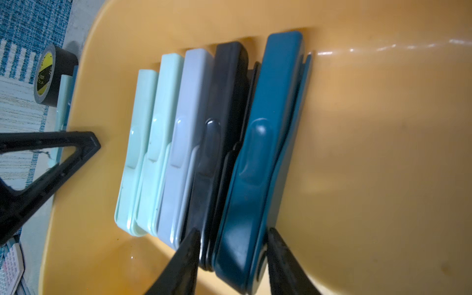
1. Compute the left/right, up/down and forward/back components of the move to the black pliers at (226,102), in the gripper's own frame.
left 0.005 m, up 0.065 m, forward 0.040 m
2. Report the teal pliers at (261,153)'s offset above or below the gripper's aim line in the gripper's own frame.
up 0.046 m
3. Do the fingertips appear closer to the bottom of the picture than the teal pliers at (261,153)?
yes
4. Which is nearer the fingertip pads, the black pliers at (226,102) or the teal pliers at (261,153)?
the teal pliers
